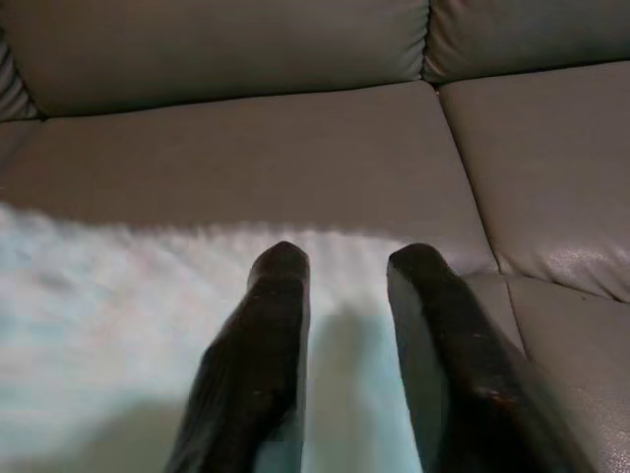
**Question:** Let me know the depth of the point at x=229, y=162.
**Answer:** About 46.0 centimetres.

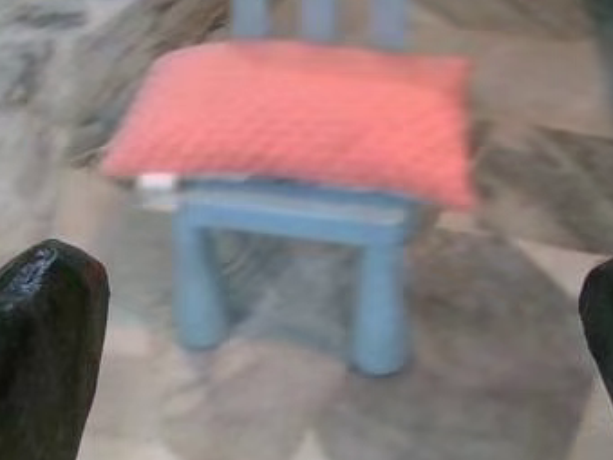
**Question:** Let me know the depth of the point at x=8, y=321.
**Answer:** About 7.5 centimetres.

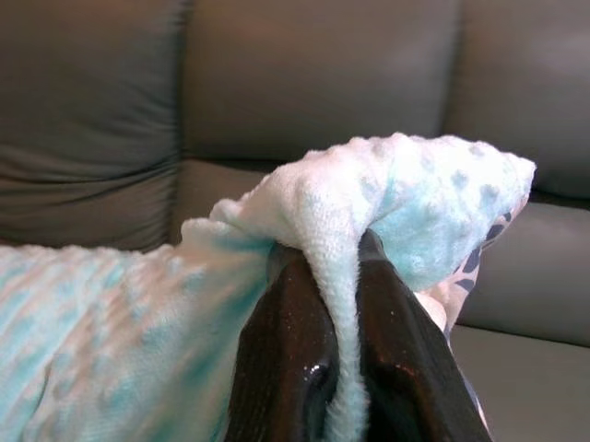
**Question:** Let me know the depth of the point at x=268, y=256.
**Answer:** About 9.8 centimetres.

